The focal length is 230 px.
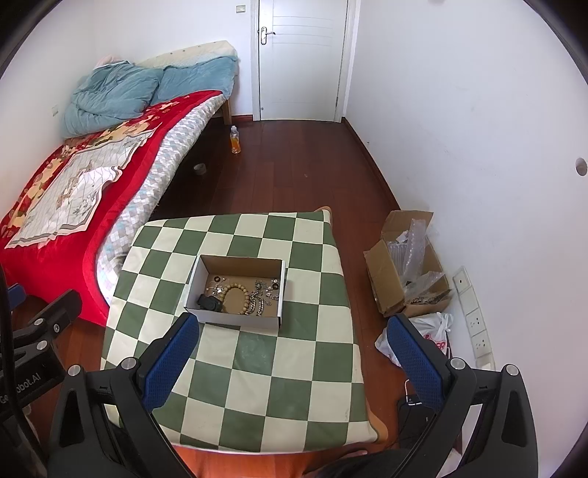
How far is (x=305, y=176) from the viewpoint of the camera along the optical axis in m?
1.497

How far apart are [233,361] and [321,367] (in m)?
0.167

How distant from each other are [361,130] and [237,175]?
114.4 cm

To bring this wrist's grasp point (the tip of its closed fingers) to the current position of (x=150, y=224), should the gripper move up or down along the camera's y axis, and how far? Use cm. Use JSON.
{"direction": "up", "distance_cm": 11.1}

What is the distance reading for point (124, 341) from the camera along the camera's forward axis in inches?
14.83

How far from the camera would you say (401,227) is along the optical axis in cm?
91.5

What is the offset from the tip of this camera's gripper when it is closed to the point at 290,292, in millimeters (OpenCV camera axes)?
(-5, 56, 352)

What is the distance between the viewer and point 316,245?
561 mm

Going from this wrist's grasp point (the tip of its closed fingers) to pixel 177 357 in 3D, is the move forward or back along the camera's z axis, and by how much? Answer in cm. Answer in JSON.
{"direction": "back", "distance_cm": 4.8}

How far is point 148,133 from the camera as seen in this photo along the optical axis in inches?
35.77

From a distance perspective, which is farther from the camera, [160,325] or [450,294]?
[450,294]

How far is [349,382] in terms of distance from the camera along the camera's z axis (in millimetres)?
367

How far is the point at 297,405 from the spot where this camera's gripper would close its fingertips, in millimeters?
323

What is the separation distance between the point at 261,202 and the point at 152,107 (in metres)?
1.316

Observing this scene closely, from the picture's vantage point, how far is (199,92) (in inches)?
55.13

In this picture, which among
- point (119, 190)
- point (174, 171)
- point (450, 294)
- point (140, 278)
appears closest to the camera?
point (140, 278)

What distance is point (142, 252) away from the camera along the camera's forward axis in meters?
0.526

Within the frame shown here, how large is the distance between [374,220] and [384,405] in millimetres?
993

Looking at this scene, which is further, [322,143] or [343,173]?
[322,143]

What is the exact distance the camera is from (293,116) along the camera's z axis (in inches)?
83.18

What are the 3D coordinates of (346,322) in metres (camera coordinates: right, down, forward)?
(0.112, 0.150, 0.444)

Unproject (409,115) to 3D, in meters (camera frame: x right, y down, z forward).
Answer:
(0.645, -0.738, 0.965)

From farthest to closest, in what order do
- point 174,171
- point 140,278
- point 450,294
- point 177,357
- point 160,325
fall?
point 174,171
point 450,294
point 140,278
point 160,325
point 177,357

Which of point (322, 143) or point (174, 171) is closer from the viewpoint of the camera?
point (174, 171)

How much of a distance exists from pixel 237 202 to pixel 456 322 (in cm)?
130.0

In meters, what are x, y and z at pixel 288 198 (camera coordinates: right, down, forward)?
(-0.026, -0.311, 1.351)

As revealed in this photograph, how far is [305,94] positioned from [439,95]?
1.594 meters
